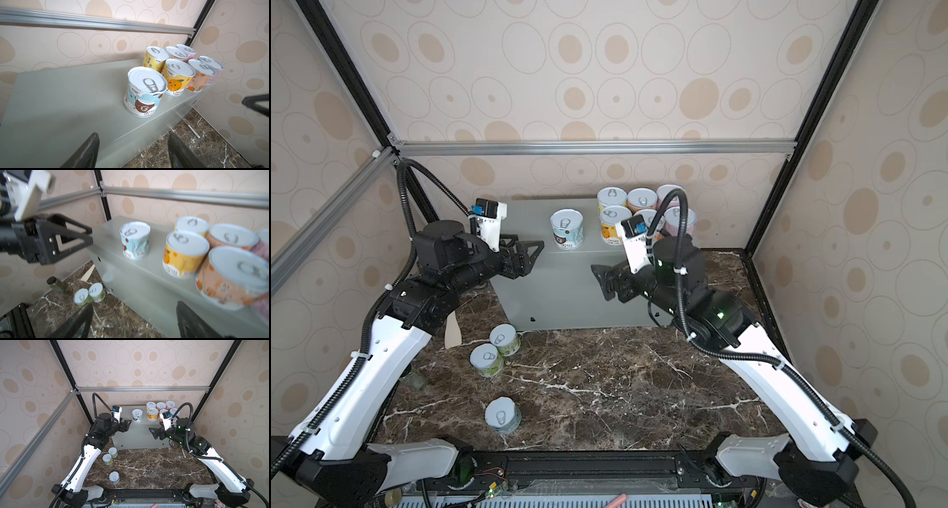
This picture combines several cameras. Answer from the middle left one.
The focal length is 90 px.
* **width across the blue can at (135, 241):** 67mm
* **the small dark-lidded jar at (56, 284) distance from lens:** 535mm
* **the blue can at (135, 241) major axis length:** 96mm
